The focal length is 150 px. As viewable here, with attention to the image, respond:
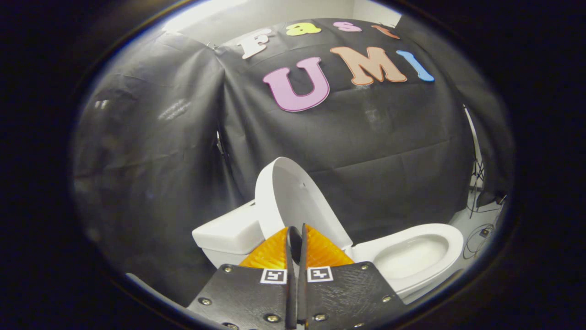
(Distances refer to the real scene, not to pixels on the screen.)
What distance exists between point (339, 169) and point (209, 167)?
60.0 cm

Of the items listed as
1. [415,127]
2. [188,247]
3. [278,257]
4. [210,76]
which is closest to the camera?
[278,257]

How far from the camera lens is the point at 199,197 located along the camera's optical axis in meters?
0.546

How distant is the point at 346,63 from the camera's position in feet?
1.760

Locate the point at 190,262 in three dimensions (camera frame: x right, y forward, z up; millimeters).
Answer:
(-502, 431, -493)

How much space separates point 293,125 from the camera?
0.700m

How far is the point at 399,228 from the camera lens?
0.617 m

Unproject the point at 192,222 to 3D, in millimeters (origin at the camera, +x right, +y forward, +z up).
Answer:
(-455, 498, -254)

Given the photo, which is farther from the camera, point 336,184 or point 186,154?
point 336,184

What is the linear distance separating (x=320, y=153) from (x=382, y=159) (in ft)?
0.954

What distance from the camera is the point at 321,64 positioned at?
0.573 metres

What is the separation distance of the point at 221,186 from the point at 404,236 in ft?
2.555

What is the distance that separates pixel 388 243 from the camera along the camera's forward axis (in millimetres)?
380

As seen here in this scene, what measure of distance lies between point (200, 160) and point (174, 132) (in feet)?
0.684

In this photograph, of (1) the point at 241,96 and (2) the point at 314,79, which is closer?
(2) the point at 314,79

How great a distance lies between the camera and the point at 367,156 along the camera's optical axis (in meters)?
0.624

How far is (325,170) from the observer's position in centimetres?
70.0

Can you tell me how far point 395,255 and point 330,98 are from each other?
0.779m

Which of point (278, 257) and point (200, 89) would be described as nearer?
point (278, 257)

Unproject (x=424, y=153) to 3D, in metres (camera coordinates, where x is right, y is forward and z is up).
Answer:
(0.613, 0.525, 0.098)

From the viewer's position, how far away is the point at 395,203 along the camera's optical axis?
0.609 meters

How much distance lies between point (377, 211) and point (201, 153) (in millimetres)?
897

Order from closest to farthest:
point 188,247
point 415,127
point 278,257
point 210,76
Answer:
1. point 278,257
2. point 188,247
3. point 415,127
4. point 210,76
